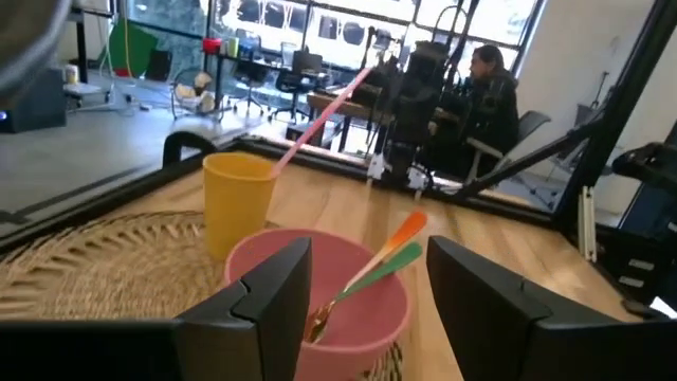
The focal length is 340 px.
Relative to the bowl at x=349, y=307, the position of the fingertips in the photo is higher.
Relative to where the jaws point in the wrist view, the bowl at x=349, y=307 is 15 centimeters down.
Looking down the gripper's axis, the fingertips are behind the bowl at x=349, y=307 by 17 centimeters.
